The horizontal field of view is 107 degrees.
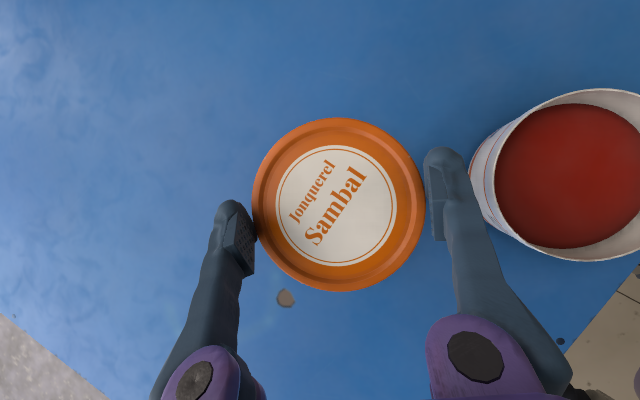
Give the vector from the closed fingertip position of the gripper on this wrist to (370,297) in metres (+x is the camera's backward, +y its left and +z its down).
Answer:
(-0.063, -0.035, 0.083)

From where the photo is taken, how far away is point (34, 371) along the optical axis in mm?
1261

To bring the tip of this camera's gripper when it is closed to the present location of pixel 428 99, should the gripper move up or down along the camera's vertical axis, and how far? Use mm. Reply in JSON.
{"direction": "up", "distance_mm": 73}

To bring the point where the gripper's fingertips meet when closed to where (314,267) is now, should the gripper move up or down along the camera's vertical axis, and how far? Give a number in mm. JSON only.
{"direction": "down", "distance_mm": 41}

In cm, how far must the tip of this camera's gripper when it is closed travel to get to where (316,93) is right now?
10.3

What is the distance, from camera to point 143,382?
247 millimetres

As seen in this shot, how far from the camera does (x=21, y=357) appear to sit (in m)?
1.270

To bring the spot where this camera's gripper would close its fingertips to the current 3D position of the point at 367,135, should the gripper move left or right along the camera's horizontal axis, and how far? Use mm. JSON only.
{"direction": "right", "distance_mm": 19}

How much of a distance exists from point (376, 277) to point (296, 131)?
9.2 cm

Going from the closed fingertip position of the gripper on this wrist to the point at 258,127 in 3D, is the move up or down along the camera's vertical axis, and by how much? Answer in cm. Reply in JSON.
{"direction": "up", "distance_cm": 6.0}

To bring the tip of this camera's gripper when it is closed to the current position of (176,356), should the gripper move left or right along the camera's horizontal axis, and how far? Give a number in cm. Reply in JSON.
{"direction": "left", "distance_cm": 4.8}

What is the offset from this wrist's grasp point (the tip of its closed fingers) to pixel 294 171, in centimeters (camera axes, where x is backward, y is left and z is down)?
(-0.1, 2.1, -1.4)

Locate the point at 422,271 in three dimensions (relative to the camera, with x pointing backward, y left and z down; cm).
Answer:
(-18.9, -8.1, 5.7)

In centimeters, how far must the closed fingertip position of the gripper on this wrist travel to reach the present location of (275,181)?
3.4

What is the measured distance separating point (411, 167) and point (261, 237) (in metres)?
0.093

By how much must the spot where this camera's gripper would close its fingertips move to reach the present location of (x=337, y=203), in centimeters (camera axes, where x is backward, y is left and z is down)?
(0.2, -0.3, 0.4)

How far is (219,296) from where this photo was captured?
0.284 ft

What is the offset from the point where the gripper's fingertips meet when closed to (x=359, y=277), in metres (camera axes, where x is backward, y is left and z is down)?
(0.001, -0.016, 0.046)

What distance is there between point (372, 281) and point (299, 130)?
93mm

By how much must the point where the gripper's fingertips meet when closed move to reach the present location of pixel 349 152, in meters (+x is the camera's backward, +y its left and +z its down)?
(0.005, -0.010, -0.024)
